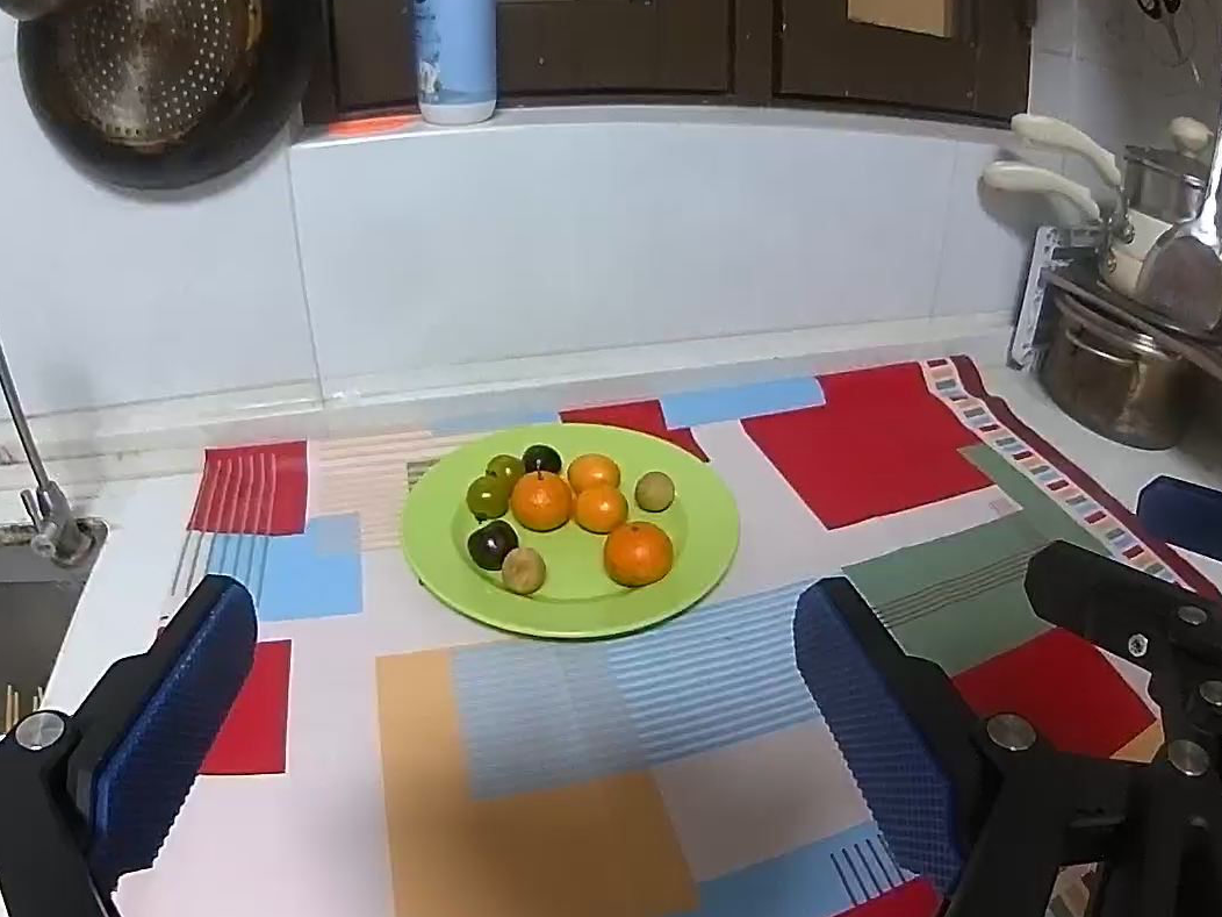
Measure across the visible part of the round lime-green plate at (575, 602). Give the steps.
True span ~ 21.6 cm
Edges: (401, 531), (738, 531)
Apparent span = 738 - 401 = 337 px
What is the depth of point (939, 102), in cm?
60.5
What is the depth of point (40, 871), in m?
0.046
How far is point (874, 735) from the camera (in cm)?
8.0
